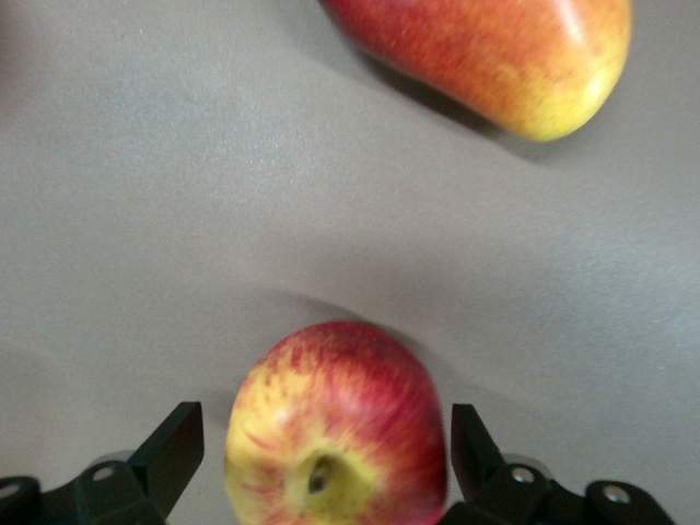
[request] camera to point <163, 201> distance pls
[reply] 0.17 m
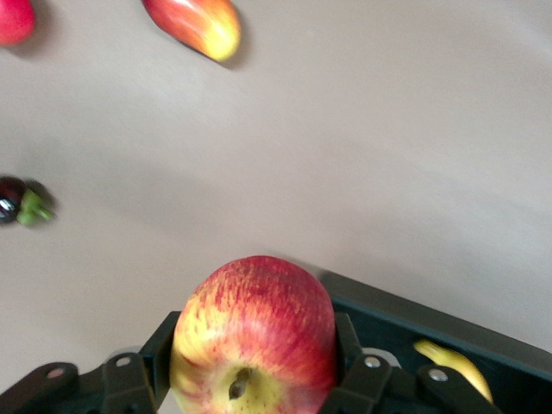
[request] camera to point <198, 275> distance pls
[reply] 0.42 m
